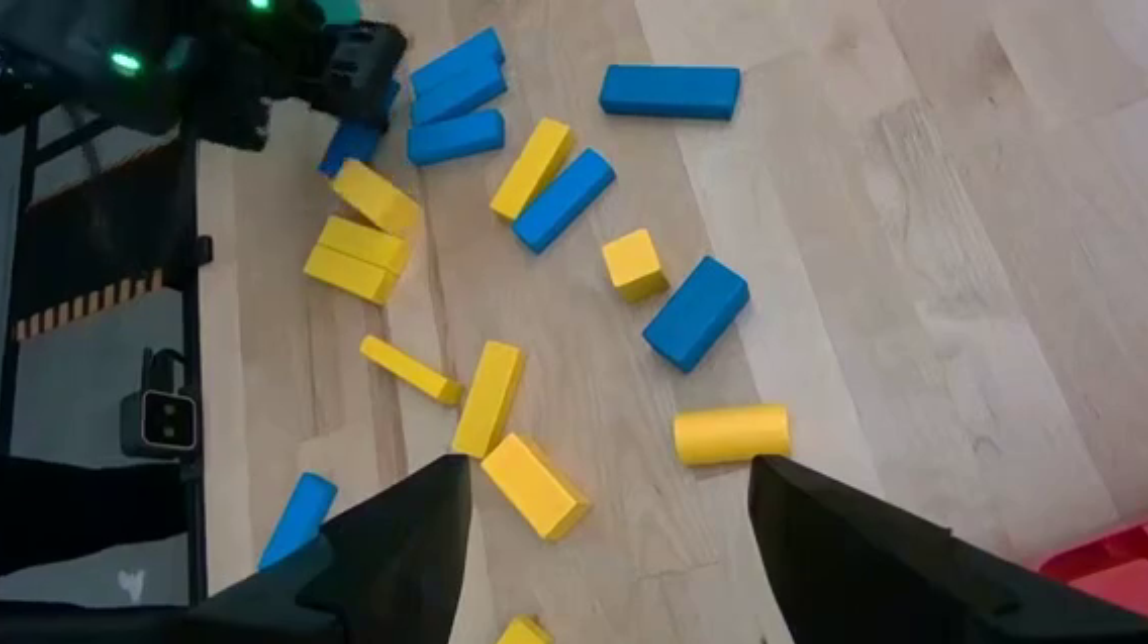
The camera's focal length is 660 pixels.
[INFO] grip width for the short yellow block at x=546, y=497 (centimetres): 3.1
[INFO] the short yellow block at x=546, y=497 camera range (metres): 0.377
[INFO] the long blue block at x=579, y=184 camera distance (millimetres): 435
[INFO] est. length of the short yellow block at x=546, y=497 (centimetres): 6.3
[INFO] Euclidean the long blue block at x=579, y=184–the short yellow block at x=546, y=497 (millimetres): 206
